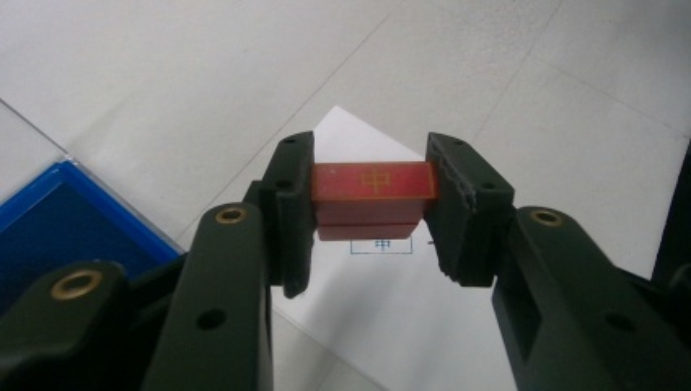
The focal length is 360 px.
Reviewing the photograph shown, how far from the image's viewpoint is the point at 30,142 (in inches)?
7.18

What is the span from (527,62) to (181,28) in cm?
22.3

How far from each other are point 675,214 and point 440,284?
141 millimetres

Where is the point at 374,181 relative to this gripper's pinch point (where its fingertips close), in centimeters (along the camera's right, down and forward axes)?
(0.3, 0.1, -0.5)

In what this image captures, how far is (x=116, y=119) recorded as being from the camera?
191 millimetres

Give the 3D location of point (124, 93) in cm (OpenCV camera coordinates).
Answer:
(-12.5, -5.8, 19.9)

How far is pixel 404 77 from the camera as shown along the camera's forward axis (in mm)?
217

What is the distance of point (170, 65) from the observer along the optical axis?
0.685 ft

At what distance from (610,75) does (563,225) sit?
8.64 inches

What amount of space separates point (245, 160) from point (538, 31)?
217 mm

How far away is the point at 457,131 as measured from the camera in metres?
0.203

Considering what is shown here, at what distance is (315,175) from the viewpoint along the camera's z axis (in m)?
0.102

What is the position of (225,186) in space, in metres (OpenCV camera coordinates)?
(-0.061, -0.005, 0.179)

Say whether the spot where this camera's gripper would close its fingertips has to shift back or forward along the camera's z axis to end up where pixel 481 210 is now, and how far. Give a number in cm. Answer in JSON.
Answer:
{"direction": "back", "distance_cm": 2.6}

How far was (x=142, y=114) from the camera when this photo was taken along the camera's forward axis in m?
0.193

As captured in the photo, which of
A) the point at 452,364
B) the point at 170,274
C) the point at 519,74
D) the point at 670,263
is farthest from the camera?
the point at 519,74

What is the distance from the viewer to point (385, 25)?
9.24 inches

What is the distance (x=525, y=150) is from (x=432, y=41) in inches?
3.67

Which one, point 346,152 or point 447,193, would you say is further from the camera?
point 346,152

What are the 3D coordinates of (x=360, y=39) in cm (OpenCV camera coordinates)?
(1.0, -10.1, 22.8)

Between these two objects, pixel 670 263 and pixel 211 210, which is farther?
pixel 670 263

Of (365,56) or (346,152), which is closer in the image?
(346,152)

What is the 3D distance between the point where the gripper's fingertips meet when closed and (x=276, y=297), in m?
0.079

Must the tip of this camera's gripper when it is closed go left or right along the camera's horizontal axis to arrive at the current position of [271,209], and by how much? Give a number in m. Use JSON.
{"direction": "left", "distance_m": 0.022}

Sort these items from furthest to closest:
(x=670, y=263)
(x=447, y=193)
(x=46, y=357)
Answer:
(x=670, y=263)
(x=447, y=193)
(x=46, y=357)

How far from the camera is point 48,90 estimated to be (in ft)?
0.642

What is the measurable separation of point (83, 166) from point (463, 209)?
0.615 feet
